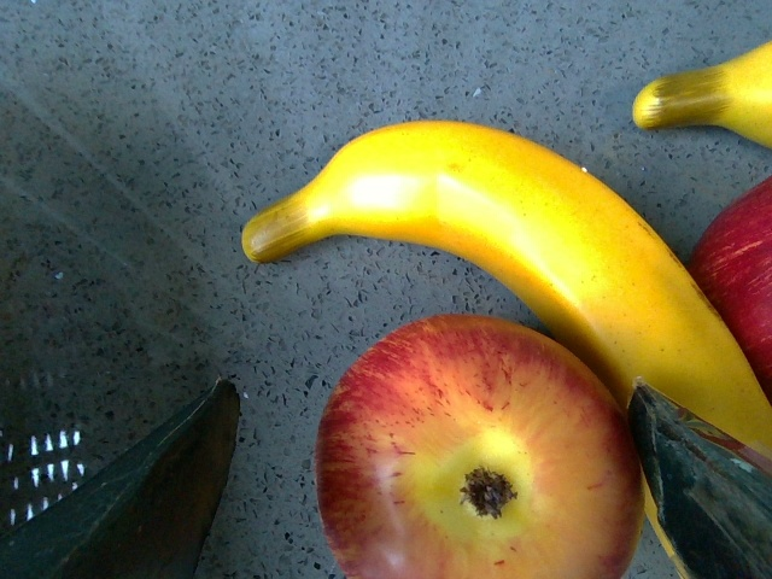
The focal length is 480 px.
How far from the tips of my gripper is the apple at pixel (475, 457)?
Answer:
1.9 cm
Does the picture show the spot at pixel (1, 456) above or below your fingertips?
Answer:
below
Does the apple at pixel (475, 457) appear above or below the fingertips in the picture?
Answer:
below
